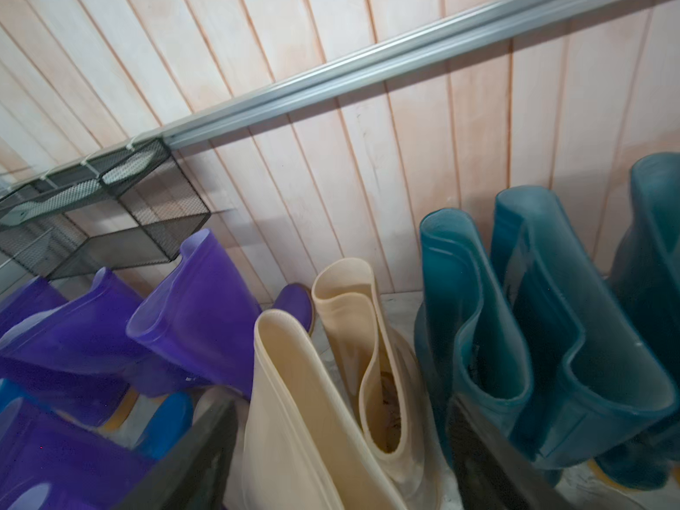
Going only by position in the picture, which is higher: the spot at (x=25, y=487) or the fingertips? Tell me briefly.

In the picture, the fingertips appear higher than the spot at (x=25, y=487).

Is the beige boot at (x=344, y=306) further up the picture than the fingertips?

Yes.

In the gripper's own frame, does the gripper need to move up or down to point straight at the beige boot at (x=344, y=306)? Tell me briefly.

Go down.

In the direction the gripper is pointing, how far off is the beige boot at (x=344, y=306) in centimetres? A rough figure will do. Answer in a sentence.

Projected onto the approach axis, the distance from the fingertips to the beige boot at (x=344, y=306) comes to 14 centimeters.

